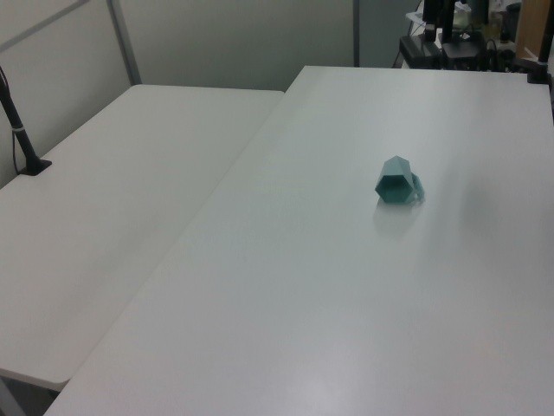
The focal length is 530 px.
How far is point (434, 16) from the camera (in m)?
1.00
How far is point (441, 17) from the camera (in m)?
1.11
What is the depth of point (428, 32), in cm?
104.0
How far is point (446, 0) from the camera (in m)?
1.07
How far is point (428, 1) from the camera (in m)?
1.00
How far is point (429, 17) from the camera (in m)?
1.01
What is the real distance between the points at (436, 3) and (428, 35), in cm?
7.0
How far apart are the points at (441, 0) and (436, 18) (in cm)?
3.7
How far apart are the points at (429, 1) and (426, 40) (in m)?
0.08
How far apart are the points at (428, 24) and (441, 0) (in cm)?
5.0
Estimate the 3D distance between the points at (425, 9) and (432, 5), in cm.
1.5
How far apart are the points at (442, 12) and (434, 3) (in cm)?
12.3
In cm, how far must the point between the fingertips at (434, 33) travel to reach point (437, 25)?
4.3
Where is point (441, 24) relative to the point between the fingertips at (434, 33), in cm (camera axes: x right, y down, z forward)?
2.2, -2.7, 2.6
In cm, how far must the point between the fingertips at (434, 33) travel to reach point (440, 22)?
4.4
